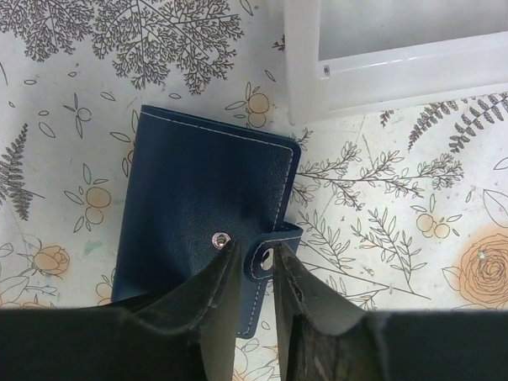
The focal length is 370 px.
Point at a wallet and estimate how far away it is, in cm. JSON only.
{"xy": [214, 168], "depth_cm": 15.7}
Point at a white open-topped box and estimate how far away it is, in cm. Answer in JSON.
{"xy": [384, 54], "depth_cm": 13.0}
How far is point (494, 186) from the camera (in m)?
0.18
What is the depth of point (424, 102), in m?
0.15
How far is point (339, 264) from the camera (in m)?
0.19
